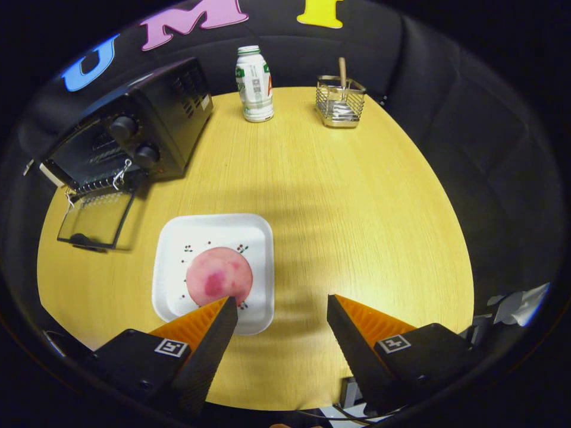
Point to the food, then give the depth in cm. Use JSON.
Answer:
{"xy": [218, 274], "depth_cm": 20.8}

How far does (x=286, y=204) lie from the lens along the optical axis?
0.844 feet

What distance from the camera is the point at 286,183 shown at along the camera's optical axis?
0.277 m

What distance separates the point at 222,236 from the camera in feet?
0.778

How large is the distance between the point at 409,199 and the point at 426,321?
205 mm

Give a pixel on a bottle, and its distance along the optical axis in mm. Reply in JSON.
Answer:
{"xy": [255, 84], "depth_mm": 278}

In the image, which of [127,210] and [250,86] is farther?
[250,86]

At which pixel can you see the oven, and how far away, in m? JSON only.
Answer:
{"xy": [159, 119], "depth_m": 0.186}

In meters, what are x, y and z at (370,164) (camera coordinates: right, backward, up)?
(0.141, -0.293, 0.094)

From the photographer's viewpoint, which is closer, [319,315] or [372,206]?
[319,315]

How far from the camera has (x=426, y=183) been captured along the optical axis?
271 mm

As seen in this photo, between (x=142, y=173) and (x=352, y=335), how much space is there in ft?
1.193

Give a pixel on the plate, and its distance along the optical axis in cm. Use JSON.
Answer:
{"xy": [176, 238], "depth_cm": 23.8}

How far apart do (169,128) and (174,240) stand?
0.184 meters

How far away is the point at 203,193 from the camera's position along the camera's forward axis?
0.276m

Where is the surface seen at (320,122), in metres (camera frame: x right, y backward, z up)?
(0.074, -0.363, 0.220)

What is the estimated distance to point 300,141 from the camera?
329 mm

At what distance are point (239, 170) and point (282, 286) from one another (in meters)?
0.206

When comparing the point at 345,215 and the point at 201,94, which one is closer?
the point at 345,215

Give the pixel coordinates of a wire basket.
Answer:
[339,103]

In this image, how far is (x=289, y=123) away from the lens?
0.365m

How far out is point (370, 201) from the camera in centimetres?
25.5
